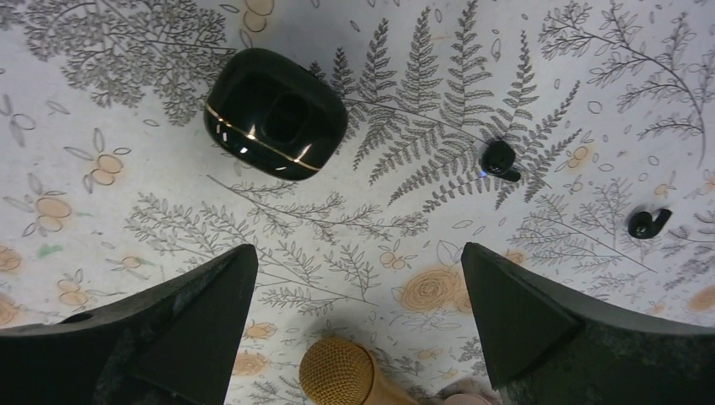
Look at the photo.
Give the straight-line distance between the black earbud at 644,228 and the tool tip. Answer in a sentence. The Euclidean distance from the gripper fingertips to the black earbud at 644,228 is 8 inches.
